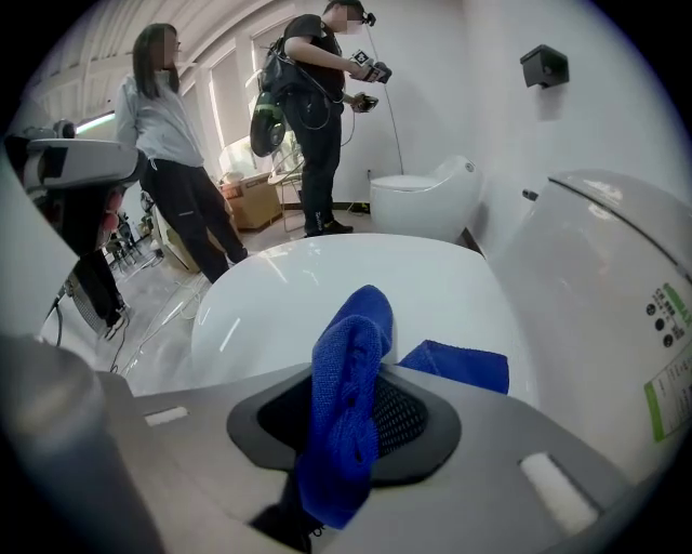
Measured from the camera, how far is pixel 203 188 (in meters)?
0.700

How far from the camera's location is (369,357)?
0.291 ft

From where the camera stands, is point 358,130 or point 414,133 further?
point 358,130

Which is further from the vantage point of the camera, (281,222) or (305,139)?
(281,222)

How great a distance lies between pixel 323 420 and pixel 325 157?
3.588ft

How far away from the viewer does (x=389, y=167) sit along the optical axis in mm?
1415

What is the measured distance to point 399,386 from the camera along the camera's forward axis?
0.068 metres

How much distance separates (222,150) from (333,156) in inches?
100.99

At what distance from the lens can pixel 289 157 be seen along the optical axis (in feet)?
6.753

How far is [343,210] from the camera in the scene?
1847 mm

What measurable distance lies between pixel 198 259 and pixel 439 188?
1.390 meters

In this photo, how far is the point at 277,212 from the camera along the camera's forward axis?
1.783m

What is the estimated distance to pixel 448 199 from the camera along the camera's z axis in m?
0.736

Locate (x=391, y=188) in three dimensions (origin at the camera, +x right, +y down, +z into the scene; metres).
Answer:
(0.263, -0.512, 0.844)

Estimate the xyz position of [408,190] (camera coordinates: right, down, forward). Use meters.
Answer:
(0.342, -0.481, 0.802)

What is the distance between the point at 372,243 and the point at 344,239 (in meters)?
0.057

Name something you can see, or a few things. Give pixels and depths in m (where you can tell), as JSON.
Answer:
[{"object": "cloth", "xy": [358, 326], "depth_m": 0.096}, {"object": "toilet lid", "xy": [324, 276]}]

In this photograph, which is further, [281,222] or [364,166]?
[281,222]
